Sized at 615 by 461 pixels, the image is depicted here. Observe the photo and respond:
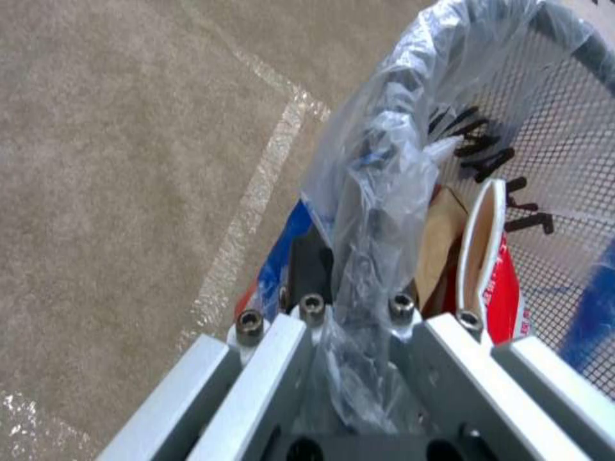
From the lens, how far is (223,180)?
0.55 metres

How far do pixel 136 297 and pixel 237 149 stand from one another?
26.4 cm

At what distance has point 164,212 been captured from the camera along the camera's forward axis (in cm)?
48.3

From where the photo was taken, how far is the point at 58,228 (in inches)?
16.53

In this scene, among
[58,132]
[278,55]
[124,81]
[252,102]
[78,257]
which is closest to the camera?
[78,257]

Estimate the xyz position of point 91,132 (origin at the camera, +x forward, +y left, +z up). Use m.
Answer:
(0.496, 0.343, 0.113)

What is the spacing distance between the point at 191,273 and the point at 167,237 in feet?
0.19

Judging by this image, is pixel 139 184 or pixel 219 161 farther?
pixel 219 161

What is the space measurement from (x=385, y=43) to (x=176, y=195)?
72.7 cm

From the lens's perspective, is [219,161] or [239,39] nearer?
[219,161]

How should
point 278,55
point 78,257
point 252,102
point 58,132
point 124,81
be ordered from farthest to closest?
1. point 278,55
2. point 252,102
3. point 124,81
4. point 58,132
5. point 78,257

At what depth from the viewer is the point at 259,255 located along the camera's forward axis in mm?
510

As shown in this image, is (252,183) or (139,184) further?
(252,183)

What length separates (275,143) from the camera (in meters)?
0.62

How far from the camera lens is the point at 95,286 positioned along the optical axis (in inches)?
16.04

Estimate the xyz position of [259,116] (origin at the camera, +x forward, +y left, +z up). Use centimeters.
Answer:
(63.8, 9.5, 16.9)

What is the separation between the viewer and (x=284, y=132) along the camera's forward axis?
0.64m

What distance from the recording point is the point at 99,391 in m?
0.36

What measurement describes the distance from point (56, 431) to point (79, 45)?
19.26 inches

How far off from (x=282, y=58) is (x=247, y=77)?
0.11 metres

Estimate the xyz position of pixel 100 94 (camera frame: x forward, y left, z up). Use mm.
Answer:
(530, 353, 171)

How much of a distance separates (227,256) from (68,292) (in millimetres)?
207

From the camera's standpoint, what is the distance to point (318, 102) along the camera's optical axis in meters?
0.72
